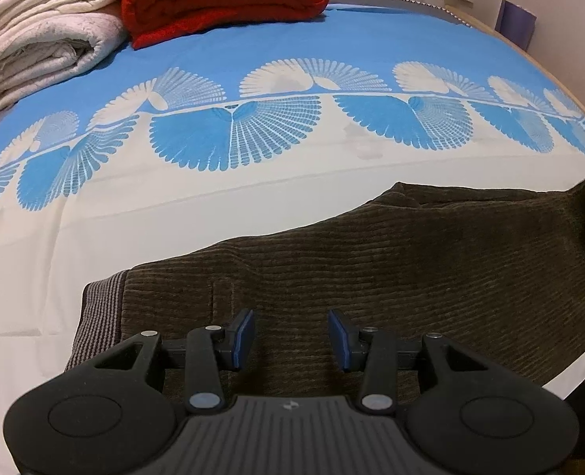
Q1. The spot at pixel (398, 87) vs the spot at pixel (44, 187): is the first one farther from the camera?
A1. yes

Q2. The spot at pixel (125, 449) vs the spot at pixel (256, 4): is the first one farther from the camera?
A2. no

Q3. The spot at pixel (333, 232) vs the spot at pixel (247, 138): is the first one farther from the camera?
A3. no

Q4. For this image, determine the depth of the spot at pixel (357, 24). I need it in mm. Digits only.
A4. 704

